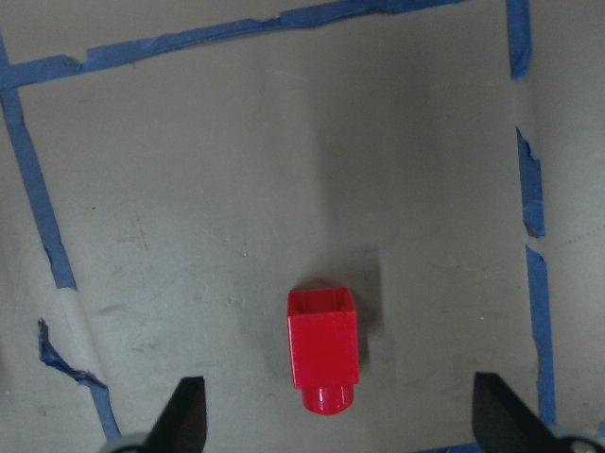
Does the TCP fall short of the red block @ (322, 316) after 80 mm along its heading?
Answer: no
